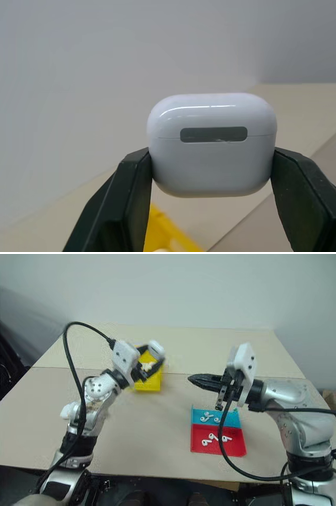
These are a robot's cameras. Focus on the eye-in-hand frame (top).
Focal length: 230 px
What would you say the width of the white case at (210, 145) is?
about 1.9 in
what depth is the white case at (210, 145) at
about 3.4 in
